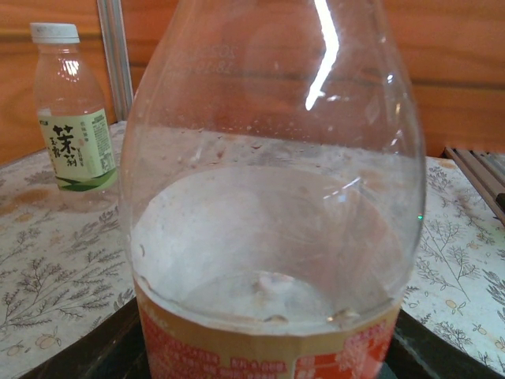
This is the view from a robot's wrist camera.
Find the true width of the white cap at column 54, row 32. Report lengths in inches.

Around 0.7 inches across.

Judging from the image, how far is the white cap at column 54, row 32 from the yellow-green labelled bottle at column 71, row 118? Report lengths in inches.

Best guess: 3.2 inches.

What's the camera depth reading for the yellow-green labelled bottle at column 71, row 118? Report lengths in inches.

Its depth is about 12.5 inches.

